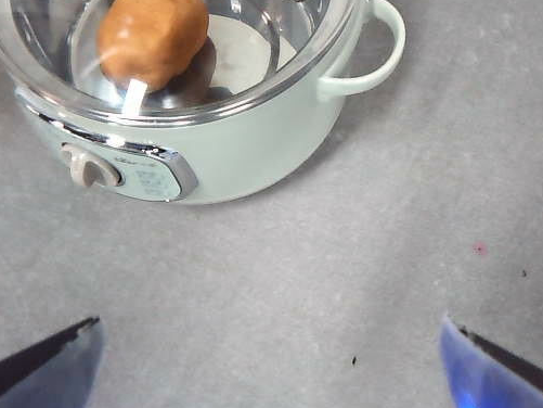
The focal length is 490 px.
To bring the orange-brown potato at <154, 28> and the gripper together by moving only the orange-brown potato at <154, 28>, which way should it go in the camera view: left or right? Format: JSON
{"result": "right"}
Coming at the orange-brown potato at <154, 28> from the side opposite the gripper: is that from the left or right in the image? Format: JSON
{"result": "left"}
